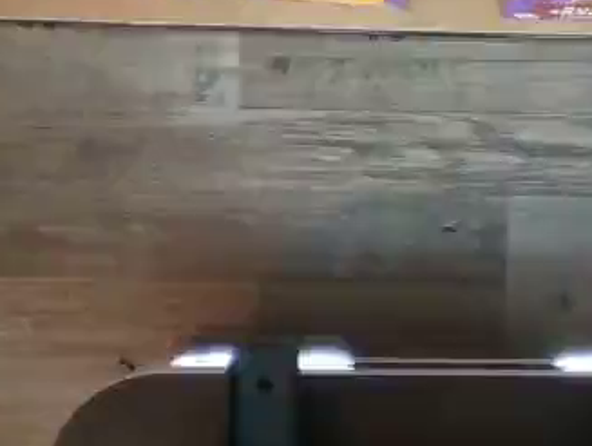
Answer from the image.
- estimated depth of the spot at (192, 260): 40 inches
- the spot at (171, 383) depth estimate: 27 inches
- camera range to the spot at (6, 111): 41 inches
- viewer distance to the spot at (107, 120): 41 inches
- point-to-point distance the spot at (171, 383)–the spot at (6, 111): 18 inches
- spatial distance the spot at (489, 48) to the spot at (107, 120): 14 inches
